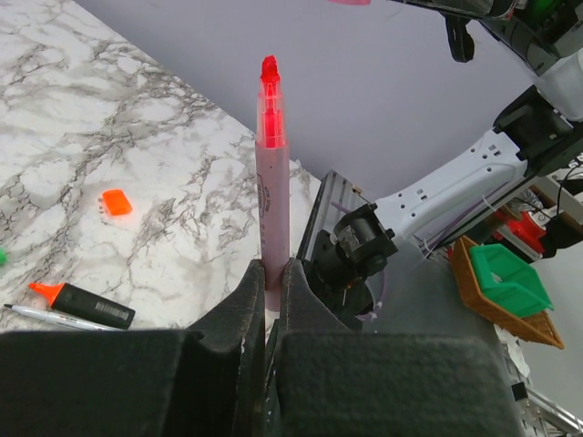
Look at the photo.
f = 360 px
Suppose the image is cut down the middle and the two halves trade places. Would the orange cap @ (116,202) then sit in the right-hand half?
Yes
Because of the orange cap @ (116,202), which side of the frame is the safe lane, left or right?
Right
